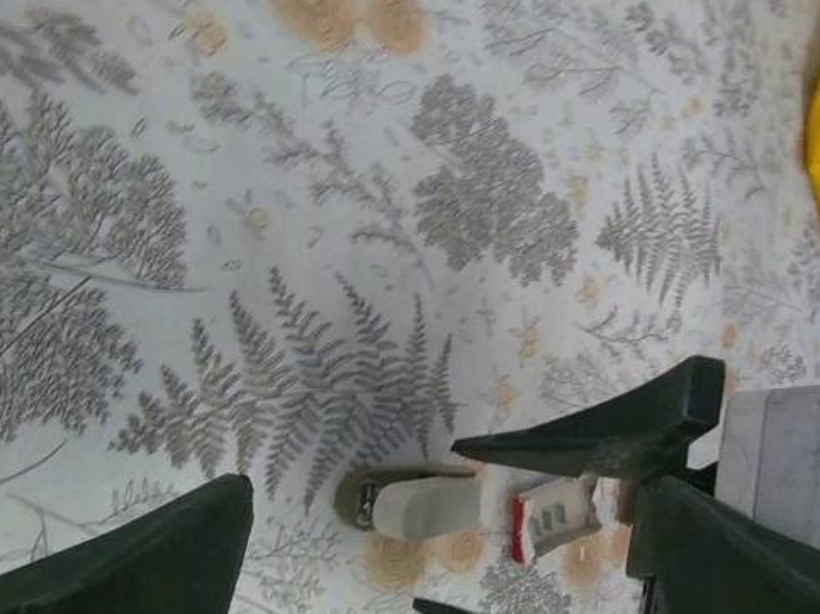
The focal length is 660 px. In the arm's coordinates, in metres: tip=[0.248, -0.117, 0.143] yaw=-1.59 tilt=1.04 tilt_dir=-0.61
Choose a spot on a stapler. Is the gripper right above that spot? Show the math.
Stapler: pixel (425, 502)
Going straight down, the gripper lands at: (206, 433)
Gap right in the picture ~ 0.079 m
Gap up in the picture ~ -0.033 m
Picture right, in the arm's axes = (cos(yaw), sin(yaw)) = (cos(-1.59), sin(-1.59)) = (-0.019, -1.000)
Picture up, in the arm's axes = (-sin(yaw), cos(yaw)) = (1.000, -0.019)
Move = gap right * picture right + gap up * picture up = 0.079 * (-0.019, -1.000) + (-0.033) * (1.000, -0.019) = (-0.035, -0.078) m
Goal = tip + move = (0.248, -0.117) + (-0.035, -0.078) = (0.213, -0.195) m
Distance to move = sqrt((-0.035)**2 + (-0.078)**2) = 0.085 m
Lined up (within 0.02 m)? 0.085 >= 0.02, so no
